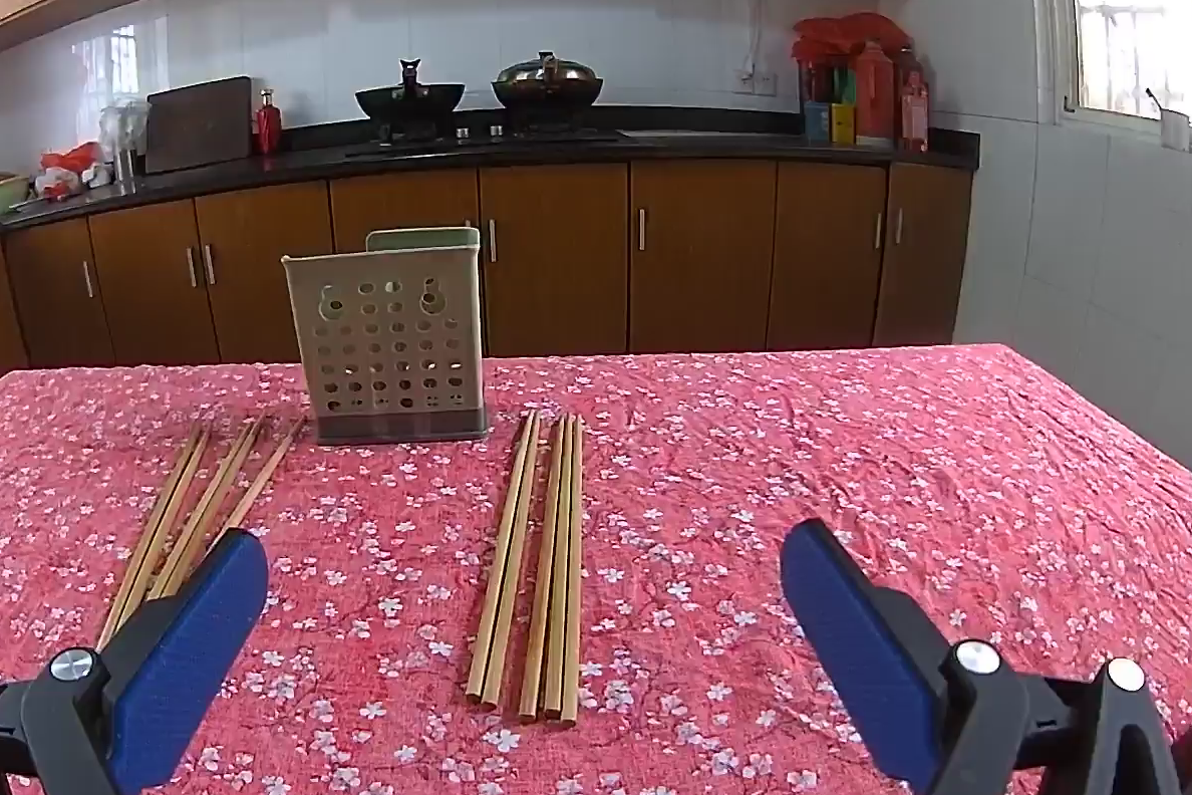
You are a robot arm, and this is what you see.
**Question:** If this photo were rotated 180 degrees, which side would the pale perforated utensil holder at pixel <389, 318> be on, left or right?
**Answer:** right

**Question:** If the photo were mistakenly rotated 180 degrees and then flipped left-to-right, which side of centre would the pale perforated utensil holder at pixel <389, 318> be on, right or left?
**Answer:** left

